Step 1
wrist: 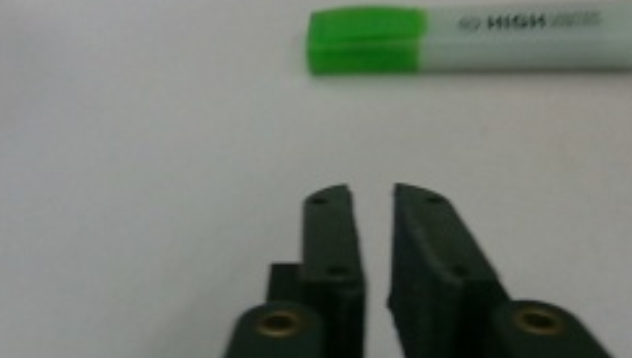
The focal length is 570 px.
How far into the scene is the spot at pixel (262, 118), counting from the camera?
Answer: Depth: 204 mm.
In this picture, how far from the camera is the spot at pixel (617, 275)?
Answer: It's about 156 mm away.
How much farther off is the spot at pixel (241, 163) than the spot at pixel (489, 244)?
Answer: Roughly 27 mm farther from the camera.
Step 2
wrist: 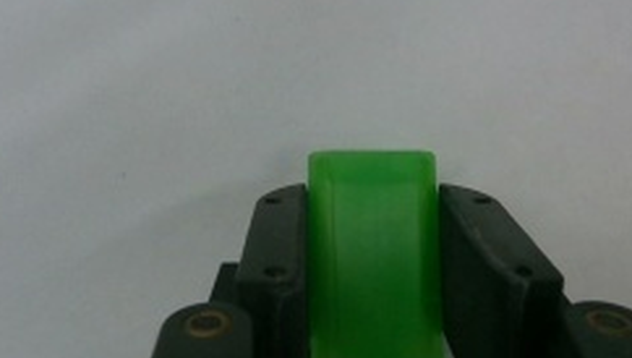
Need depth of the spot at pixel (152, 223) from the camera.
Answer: It's 122 mm away.
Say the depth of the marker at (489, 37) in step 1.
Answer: It's about 198 mm away.
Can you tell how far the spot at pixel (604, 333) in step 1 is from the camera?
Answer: 147 mm from the camera.
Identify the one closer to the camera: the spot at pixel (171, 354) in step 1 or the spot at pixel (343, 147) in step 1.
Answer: the spot at pixel (171, 354) in step 1
